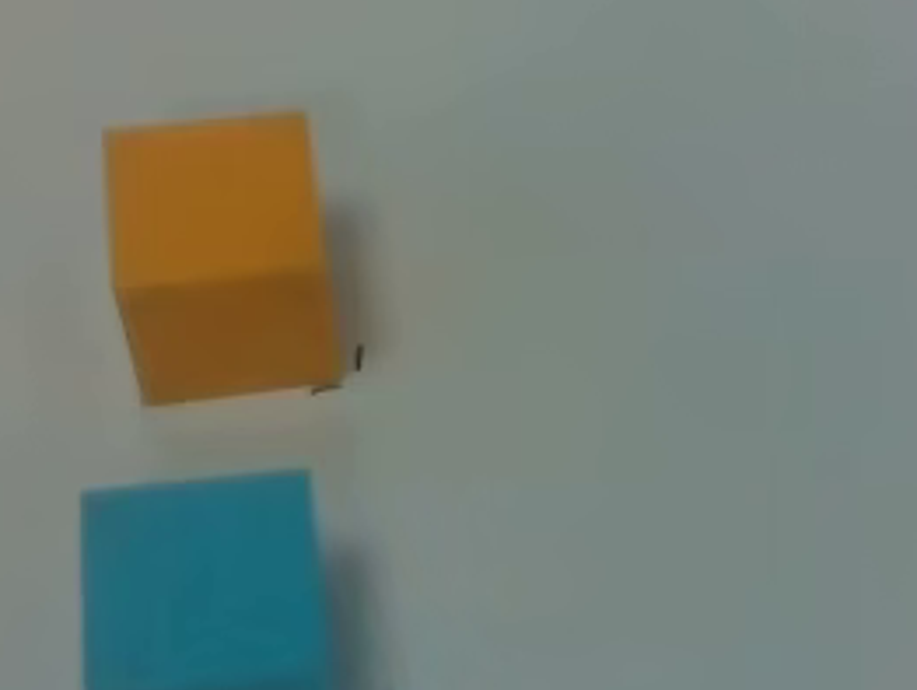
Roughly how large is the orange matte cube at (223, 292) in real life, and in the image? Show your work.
True size ≈ 5.3 cm
Opposite edges: (203, 125), (236, 392)
Size in the image = √((236 − 203)² + (392 − 125)²) = 269 px
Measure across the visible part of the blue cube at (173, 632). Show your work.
True size ≈ 4.0 cm
Opposite edges: (86, 644), (326, 613)
Size in the image = √((326 − 86)² + (644 − 613)²) = 242 px
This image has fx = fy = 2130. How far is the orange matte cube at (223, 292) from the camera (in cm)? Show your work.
Distance from the camera = focal length × true size / size in the image = 2130 × 5.3 / 269 = 42.0 cm
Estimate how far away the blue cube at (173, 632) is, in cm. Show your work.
Distance from the camera = focal length × true size / size in the image = 2130 × 4.0 / 242 = 35.2 cm
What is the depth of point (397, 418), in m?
0.432
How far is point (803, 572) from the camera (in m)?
0.411
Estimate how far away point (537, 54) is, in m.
0.489
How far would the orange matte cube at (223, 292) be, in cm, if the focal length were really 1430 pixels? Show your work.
Distance from the camera = focal length × true size / size in the image = 1430 × 5.3 / 269 = 28.2 cm
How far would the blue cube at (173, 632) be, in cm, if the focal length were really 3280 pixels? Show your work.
Distance from the camera = focal length × true size / size in the image = 3280 × 4.0 / 242 = 54.2 cm
